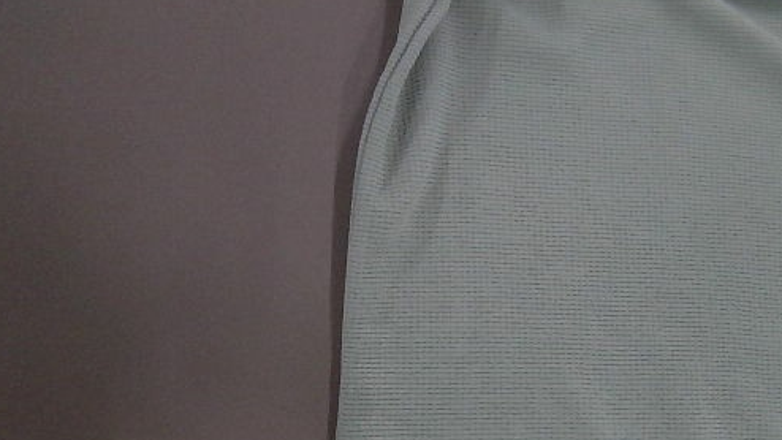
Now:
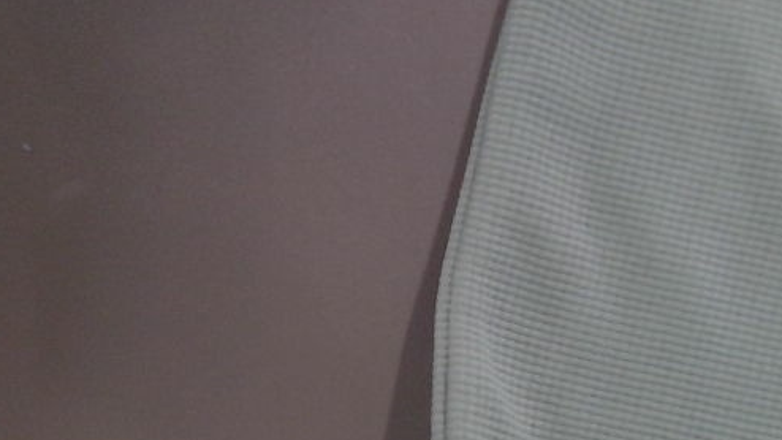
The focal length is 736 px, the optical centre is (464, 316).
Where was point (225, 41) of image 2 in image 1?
out of view
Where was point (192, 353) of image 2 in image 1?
out of view
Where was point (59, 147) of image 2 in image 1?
out of view
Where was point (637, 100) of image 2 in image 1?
out of view
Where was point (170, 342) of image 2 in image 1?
out of view
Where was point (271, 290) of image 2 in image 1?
out of view
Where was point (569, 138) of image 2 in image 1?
out of view
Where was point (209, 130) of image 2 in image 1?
out of view
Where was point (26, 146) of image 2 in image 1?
out of view
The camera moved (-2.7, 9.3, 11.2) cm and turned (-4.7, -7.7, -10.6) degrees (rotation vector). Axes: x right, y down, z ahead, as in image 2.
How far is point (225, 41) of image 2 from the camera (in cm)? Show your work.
Match in image 1: out of view, so can't triangulate
Depth by eye ≈ 16.7 cm
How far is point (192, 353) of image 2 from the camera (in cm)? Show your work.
Match in image 1: out of view, so can't triangulate
Depth by eye ≈ 16.8 cm
